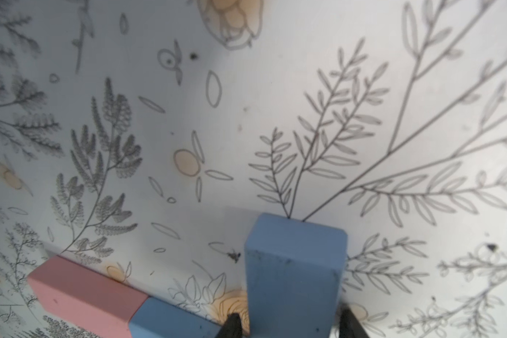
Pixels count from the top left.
how far is the hand from the light blue block near x=293, y=288 at the finger tips
(in cm) Something like 3.0 cm.
how far is the hand from the pink block near x=85, y=299 at the finger tips
(in cm) Something like 10.2 cm.
